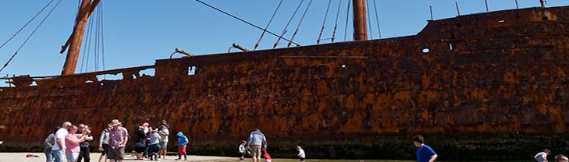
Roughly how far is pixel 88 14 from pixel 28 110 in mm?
6256

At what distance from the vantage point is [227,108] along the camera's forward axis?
1965 centimetres

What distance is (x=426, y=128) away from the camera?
16.3 meters

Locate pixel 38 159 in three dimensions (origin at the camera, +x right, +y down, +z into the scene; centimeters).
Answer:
(-747, 237, 1842)

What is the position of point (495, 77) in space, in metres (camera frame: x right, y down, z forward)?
(5.59, -0.10, 15.67)

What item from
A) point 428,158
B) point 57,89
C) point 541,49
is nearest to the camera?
point 428,158

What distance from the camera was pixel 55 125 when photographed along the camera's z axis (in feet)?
76.9

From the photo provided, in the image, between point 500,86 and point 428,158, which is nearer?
point 428,158

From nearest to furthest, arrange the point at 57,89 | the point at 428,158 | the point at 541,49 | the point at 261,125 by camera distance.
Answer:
1. the point at 428,158
2. the point at 541,49
3. the point at 261,125
4. the point at 57,89

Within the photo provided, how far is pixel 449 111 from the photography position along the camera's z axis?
52.9 ft

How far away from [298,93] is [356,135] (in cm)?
229

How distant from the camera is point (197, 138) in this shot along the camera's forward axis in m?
20.1

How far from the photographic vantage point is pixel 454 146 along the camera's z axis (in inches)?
628

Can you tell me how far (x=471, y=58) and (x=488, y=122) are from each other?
69.8 inches

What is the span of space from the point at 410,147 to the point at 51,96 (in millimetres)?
14823

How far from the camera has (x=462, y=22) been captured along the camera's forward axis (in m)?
16.3

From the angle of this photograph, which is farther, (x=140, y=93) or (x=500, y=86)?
(x=140, y=93)

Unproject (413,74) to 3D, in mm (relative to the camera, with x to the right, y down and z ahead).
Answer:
(3628, -193, 16677)

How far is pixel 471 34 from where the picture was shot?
1607 cm

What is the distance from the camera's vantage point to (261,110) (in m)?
18.9

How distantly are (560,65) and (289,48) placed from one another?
7739 mm

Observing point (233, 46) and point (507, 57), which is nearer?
point (507, 57)

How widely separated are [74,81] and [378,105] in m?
12.6
